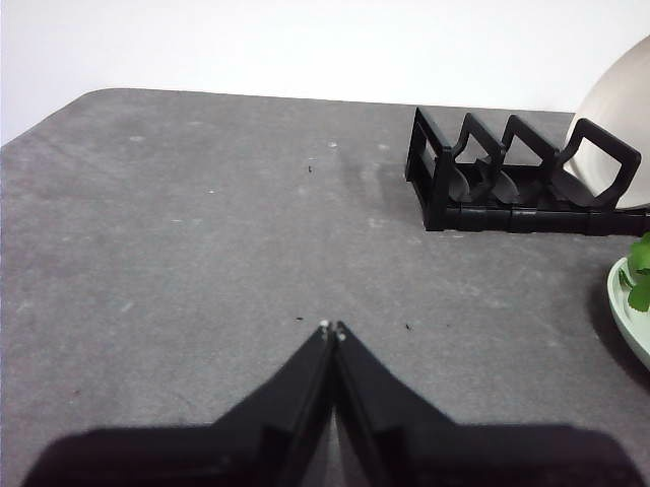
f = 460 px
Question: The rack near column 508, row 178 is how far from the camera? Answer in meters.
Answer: It's 0.455 m away.

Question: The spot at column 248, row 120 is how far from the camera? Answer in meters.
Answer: It's 0.631 m away.

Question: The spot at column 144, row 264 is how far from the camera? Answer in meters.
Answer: It's 0.345 m away.

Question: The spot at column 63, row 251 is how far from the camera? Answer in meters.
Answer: It's 0.352 m away.

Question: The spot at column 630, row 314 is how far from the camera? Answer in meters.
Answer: It's 0.315 m away.

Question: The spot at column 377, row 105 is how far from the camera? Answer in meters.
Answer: It's 0.726 m away.

